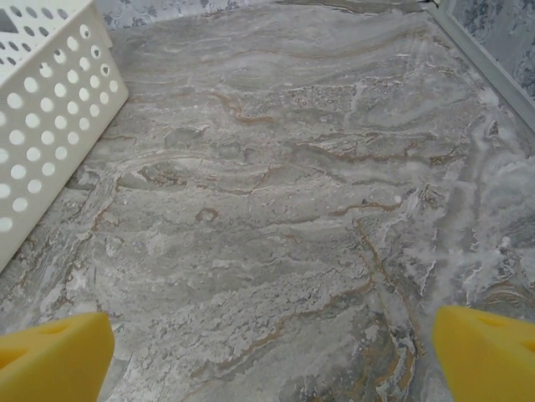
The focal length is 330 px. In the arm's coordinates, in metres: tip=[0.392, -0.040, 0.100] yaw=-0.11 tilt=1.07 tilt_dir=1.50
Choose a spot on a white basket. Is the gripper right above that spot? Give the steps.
White basket: pixel (63, 91)
Spot straight below the gripper: (286, 371)
Error right in the image ≈ -0.139 m
Error up in the image ≈ 0.163 m
Image right, in the arm's axes = (cos(yaw), sin(yaw)) = (cos(-0.11), sin(-0.11)) = (0.994, -0.110)
Image up, in the arm's axes = (-sin(yaw), cos(yaw)) = (0.110, 0.994)
Move = error right · image right + error up · image up = -0.139 · (0.994, -0.110) + 0.163 · (0.110, 0.994) = (-0.120, 0.177) m
Target = tip + move = (0.392, -0.040) + (-0.120, 0.177) = (0.272, 0.137) m
Length of the move = √((-0.120)² + 0.177²) = 0.214 m
Lined up (within 0.02 m)? 0.214 ≥ 0.02, so no
